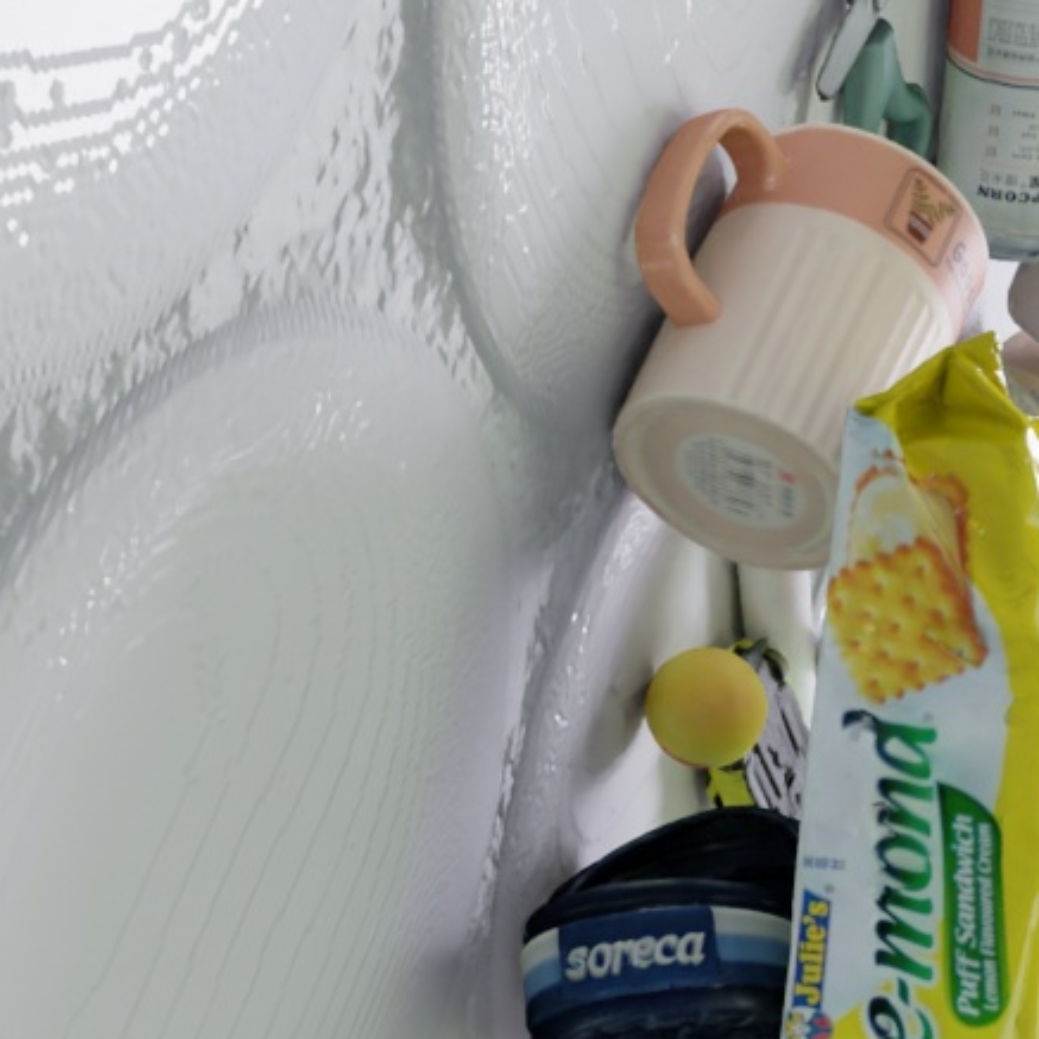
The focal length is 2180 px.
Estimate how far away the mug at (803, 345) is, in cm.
63.5
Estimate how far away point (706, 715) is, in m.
0.698
